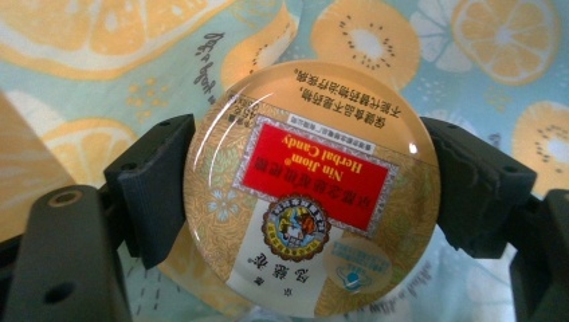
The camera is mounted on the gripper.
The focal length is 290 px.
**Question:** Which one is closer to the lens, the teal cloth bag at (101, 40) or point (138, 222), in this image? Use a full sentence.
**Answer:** Between the teal cloth bag at (101, 40) and point (138, 222), the one more in the foreground is point (138, 222).

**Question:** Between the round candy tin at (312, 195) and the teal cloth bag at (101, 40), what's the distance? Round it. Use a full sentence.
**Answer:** Measured point to point, the round candy tin at (312, 195) and the teal cloth bag at (101, 40) are 0.11 m apart.

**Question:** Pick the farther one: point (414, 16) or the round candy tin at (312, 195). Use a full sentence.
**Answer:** Looking at point (414, 16) and the round candy tin at (312, 195), the one further back is point (414, 16).

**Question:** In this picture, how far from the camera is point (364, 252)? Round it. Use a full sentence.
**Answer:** Measured from the camera, point (364, 252) is 0.07 m away.

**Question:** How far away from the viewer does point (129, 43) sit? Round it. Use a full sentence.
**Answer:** In camera coordinates, point (129, 43) has a depth of 0.12 m.

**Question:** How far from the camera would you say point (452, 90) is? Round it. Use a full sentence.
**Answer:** Seen from the camera, point (452, 90) lies at a depth of 0.13 m.

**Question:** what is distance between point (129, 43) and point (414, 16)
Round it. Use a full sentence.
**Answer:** In the real scene, point (129, 43) and point (414, 16) are separated by 0.12 m, point to point.

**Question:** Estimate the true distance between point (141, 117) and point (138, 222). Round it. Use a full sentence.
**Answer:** The distance from point (141, 117) to point (138, 222) is 0.06 m.

